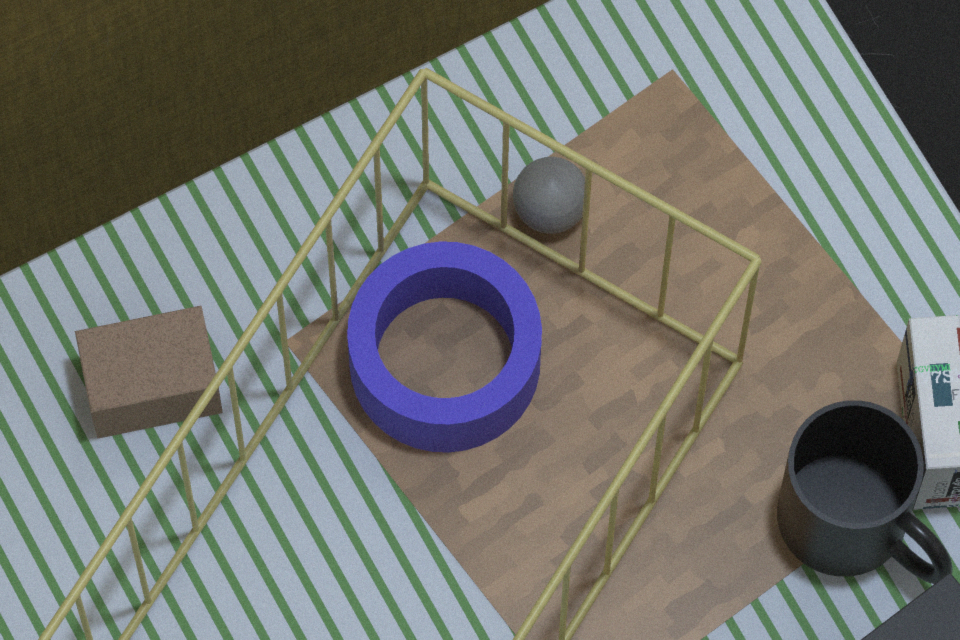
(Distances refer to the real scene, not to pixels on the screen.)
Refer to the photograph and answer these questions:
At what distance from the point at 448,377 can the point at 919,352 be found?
264 millimetres

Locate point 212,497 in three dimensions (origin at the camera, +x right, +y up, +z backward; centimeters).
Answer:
(-14.6, -9.7, -235.4)

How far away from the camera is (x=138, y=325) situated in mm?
2346

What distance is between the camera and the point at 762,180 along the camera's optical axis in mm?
2425

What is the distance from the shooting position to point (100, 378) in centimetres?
233.5

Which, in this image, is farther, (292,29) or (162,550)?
(292,29)

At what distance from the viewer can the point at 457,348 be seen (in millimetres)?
2389

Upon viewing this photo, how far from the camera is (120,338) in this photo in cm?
234.3

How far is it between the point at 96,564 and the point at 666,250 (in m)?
0.355

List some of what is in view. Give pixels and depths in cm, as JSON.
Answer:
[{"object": "mug", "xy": [856, 494], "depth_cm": 235.7}, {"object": "ball", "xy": [549, 195], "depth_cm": 237.7}]

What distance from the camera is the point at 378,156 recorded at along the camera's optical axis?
2.272 meters

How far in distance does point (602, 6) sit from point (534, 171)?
0.431 feet

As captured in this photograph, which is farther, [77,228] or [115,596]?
[77,228]

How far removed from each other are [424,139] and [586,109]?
0.414 ft

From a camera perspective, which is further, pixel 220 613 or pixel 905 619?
pixel 220 613

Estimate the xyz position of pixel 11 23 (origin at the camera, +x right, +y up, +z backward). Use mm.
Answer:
(-270, 171, -2485)

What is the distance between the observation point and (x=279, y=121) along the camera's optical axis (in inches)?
111.02

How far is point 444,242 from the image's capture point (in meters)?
2.360
